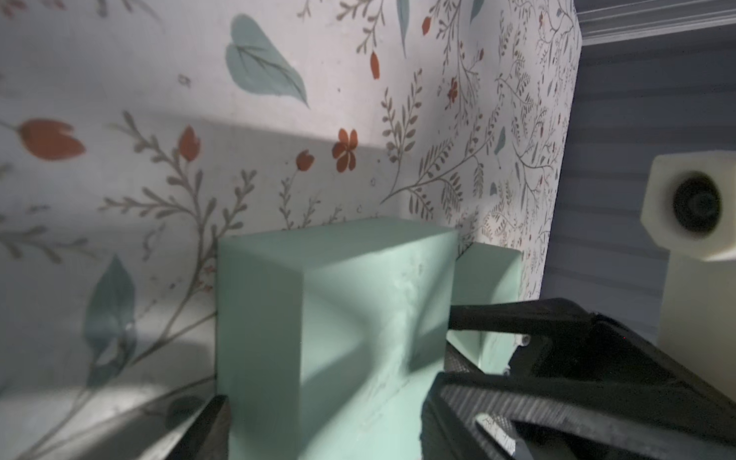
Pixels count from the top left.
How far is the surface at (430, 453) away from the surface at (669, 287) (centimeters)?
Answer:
The distance is about 13.5 cm.
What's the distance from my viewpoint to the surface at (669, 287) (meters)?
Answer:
It's roughly 0.162 m from the lens.
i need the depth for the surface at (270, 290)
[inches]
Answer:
Somewhere near 3.1 in.
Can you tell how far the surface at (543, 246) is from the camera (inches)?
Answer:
That's 23.4 in.
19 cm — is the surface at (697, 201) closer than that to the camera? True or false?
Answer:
True.
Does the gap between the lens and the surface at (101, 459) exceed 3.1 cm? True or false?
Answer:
True.
